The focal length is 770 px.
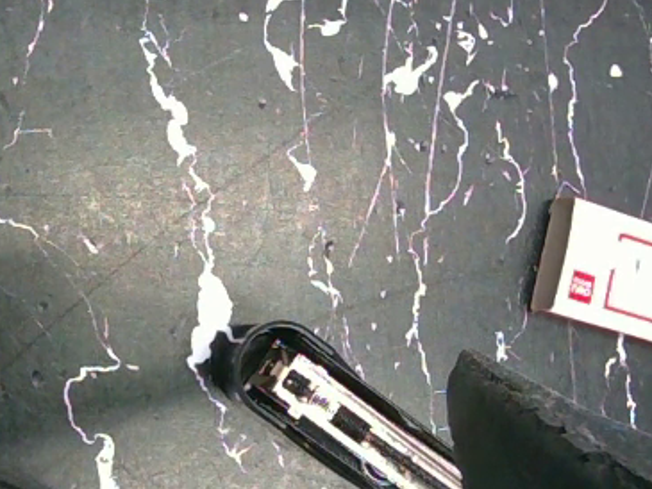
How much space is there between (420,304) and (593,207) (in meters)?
0.067

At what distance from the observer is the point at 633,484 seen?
0.087m

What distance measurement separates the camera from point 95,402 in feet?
0.704

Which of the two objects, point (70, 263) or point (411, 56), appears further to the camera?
point (411, 56)

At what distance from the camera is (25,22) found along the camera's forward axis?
211 millimetres

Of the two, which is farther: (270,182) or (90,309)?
(270,182)

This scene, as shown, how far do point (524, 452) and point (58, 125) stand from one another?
0.517 feet

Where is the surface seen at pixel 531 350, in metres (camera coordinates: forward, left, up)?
(0.271, -0.069, -0.036)

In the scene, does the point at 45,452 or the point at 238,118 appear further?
the point at 238,118

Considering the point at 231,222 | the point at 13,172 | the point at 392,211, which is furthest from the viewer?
the point at 392,211

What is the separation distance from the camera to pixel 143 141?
22.3cm

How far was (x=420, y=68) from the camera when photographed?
0.848 ft

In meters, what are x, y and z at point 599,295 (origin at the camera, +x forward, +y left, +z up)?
(0.269, -0.090, -0.017)

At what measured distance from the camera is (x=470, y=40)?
0.266 meters

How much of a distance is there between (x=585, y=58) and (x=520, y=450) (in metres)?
0.202

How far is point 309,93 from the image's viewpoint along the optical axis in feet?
0.798

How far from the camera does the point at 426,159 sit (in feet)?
0.847

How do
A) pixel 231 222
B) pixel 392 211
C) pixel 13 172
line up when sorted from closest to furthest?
pixel 13 172
pixel 231 222
pixel 392 211

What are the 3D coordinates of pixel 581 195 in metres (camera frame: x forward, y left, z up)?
(0.281, -0.087, 0.017)

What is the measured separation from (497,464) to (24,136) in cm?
15.5

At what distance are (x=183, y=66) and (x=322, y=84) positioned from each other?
0.044 meters

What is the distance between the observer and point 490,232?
26.6 centimetres

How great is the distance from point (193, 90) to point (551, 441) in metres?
0.159
